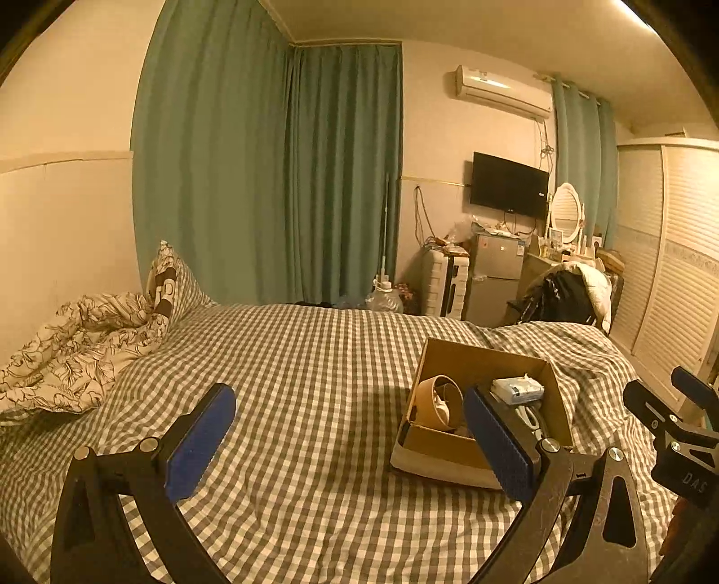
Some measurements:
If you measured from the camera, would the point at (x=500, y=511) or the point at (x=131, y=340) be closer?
the point at (x=500, y=511)
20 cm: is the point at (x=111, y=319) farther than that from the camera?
yes
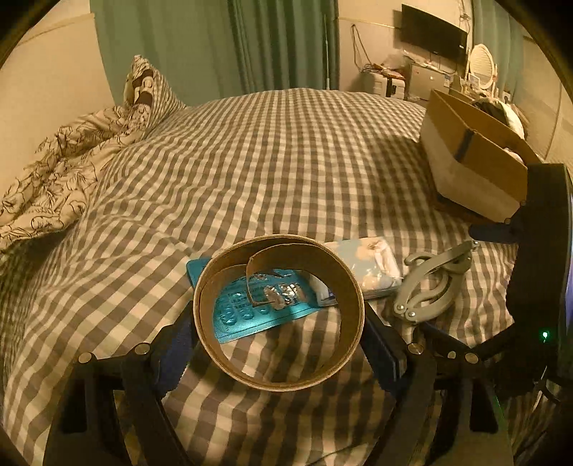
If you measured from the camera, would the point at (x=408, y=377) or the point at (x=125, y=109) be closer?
the point at (x=408, y=377)
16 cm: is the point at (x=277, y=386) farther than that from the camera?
no
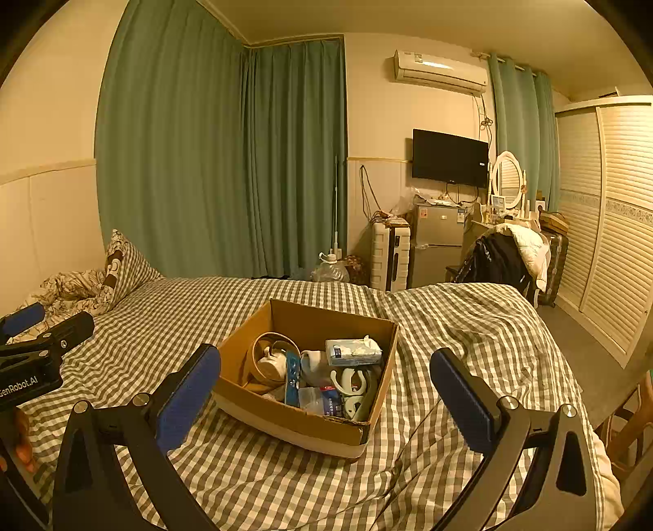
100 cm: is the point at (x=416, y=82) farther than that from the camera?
yes
